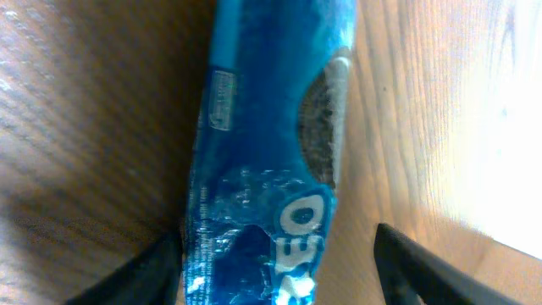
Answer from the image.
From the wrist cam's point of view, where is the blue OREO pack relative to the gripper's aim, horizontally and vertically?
The horizontal and vertical correction to target the blue OREO pack is 0.0 inches left and 1.4 inches up.

